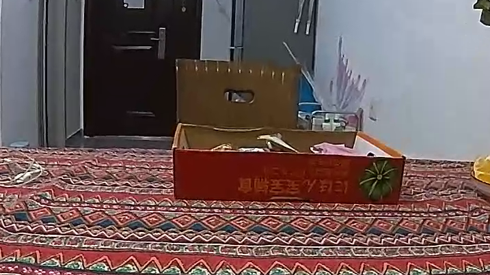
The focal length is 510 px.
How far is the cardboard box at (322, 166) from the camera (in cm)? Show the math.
Physical size ≈ 32.2 cm
Edges: (173, 161), (403, 170)
Size in pixels = √((403 − 173)² + (170 − 161)²) = 230 px
Distance = focal length × physical size ÷ size in pixels = 510 × 32.2 ÷ 230 = 71.4 cm
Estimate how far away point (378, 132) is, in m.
2.167
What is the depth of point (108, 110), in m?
5.088
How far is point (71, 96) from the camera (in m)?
4.733
